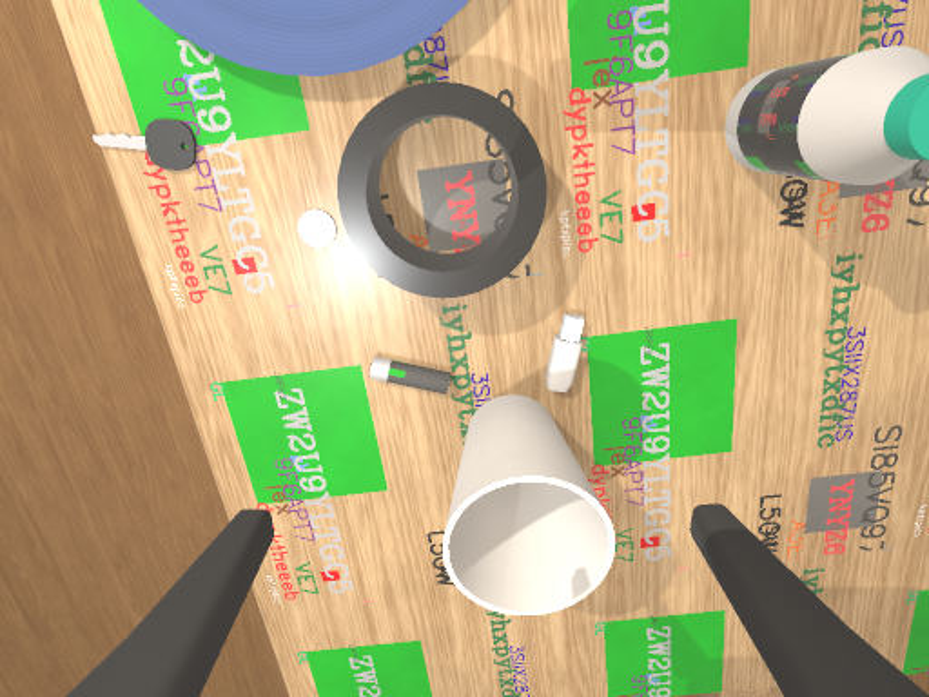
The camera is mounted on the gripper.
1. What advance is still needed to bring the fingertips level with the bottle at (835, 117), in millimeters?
149 millimeters
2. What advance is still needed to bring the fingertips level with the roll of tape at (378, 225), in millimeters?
206 millimeters
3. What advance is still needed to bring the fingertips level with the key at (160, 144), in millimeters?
240 millimeters
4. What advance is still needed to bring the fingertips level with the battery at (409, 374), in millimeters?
230 millimeters
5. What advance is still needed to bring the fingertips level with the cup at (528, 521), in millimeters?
191 millimeters
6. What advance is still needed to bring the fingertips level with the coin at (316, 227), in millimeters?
241 millimeters
